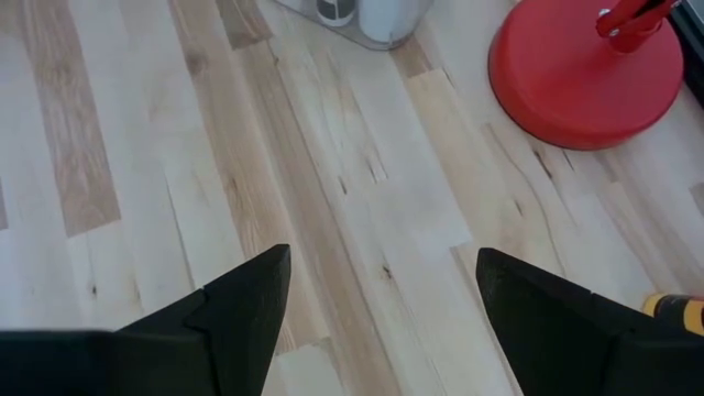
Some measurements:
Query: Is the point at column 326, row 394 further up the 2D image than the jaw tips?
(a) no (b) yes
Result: a
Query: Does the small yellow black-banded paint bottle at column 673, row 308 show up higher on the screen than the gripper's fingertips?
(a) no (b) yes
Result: a
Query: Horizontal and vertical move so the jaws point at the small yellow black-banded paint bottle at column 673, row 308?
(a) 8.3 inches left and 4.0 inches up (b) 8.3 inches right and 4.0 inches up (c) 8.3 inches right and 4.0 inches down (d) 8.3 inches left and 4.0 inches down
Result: c
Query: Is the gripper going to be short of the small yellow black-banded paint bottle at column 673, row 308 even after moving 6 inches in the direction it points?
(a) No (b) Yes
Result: a
